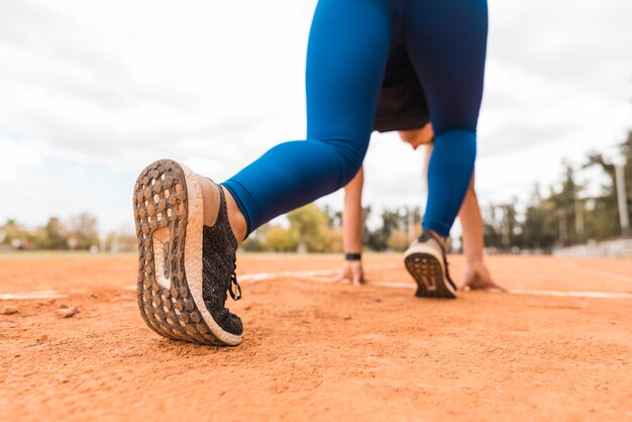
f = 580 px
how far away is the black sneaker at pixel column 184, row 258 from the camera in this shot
72.7 cm
